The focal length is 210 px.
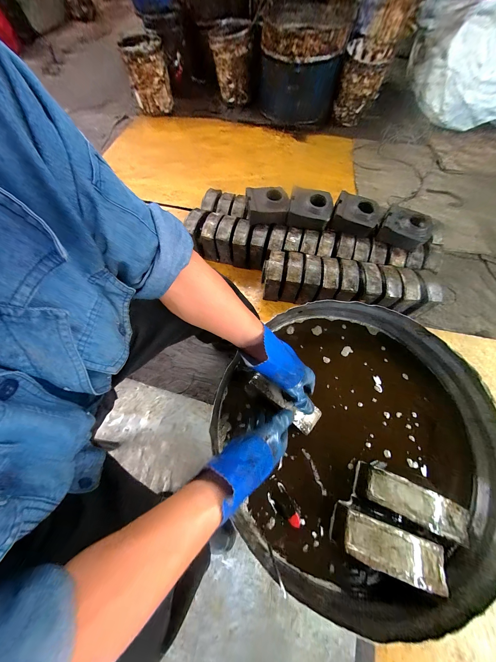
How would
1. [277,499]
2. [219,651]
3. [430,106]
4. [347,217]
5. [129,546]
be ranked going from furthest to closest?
[430,106], [347,217], [219,651], [277,499], [129,546]

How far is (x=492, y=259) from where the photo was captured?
115.9 cm

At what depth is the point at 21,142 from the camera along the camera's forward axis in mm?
152

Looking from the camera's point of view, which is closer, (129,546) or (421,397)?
(129,546)

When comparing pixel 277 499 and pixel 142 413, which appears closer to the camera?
pixel 277 499

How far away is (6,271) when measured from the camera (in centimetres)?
15.3

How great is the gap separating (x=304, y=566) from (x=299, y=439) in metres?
0.220

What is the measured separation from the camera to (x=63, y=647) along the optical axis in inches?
6.23

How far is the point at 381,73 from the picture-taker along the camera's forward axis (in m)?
1.315

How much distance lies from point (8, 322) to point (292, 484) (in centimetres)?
53.2

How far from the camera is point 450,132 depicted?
1.622 metres

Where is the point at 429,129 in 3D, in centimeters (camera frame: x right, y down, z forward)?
(137.9, -153.0, 160.1)

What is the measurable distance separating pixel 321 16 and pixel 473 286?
1.869 metres

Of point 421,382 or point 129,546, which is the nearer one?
point 129,546

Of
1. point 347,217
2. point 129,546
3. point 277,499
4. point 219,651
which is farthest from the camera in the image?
point 347,217

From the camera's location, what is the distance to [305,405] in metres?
0.413

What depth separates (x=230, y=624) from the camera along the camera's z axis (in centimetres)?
60.0

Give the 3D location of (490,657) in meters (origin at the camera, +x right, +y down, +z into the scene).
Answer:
(0.686, 0.925, 0.597)

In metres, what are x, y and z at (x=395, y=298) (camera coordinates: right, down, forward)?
(0.599, -0.133, 0.853)

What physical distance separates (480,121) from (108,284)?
8.738 feet

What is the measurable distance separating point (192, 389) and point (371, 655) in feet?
2.978

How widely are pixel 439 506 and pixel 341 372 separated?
283 mm

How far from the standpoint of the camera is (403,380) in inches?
21.27
